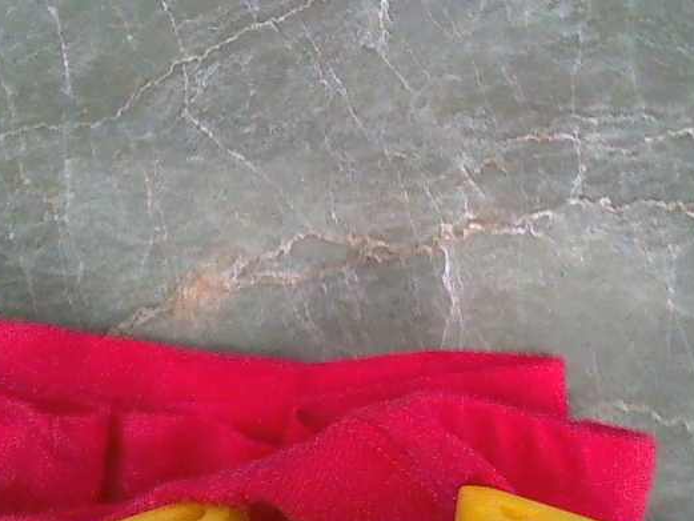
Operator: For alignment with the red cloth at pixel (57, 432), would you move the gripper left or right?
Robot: I'd say left.
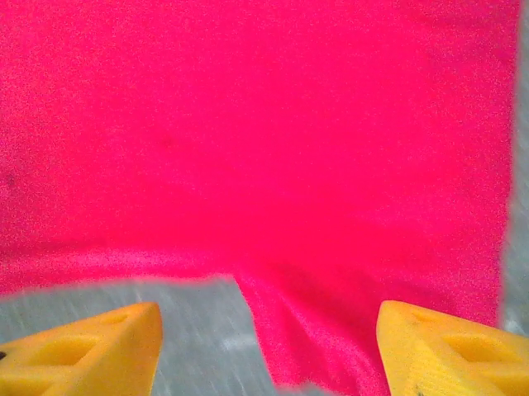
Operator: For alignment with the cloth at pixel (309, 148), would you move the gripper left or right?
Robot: I'd say right.
